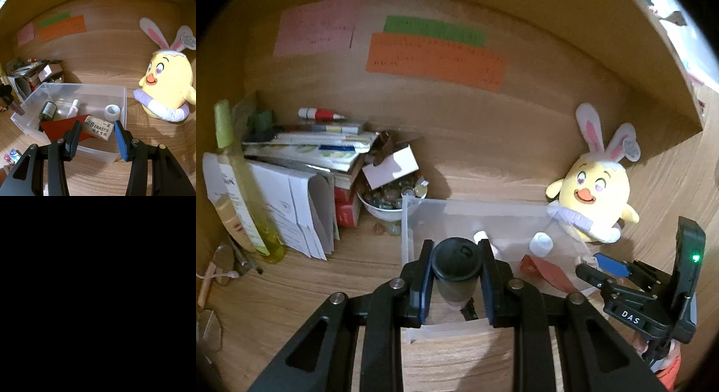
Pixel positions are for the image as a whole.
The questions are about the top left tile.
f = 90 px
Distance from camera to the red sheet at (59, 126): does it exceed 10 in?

No

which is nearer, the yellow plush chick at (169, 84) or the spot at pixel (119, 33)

Going with the yellow plush chick at (169, 84).

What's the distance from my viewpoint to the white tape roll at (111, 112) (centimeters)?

Looks like 23.3 cm.

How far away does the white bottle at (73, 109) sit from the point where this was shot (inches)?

Depth: 9.7 in.

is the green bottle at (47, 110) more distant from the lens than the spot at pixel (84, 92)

No

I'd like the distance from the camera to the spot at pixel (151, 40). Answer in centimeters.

I'd say 20.8 cm.

